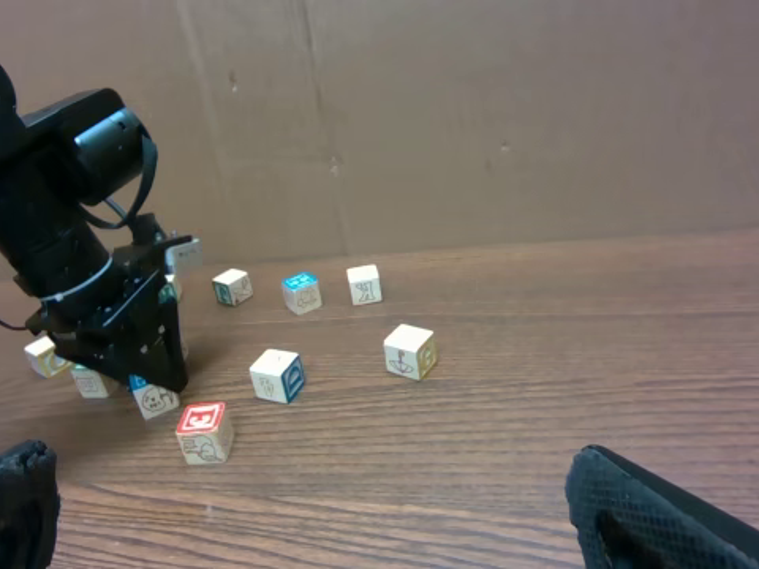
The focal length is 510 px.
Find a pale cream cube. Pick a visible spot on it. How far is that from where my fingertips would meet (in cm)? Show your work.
Where the fingertips would meet: at (323, 471), depth ≈ 9.5 cm
Pale cream cube: at (38, 356), depth ≈ 49.9 cm
Ahead = object depth - fingertip depth = 49.9 - 9.5 = 40.4 cm
Right of the fingertips ≈ -27.9 cm
Down from the fingertips ≈ 3.7 cm
Total distance = sqrt(ahead^2 + right^2 + down^2) = sqrt(40.4^2 + (-27.9)^2 + 3.7^2) = 49.2 cm
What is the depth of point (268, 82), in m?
0.58
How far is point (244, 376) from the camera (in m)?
0.45
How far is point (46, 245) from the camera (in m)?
0.33
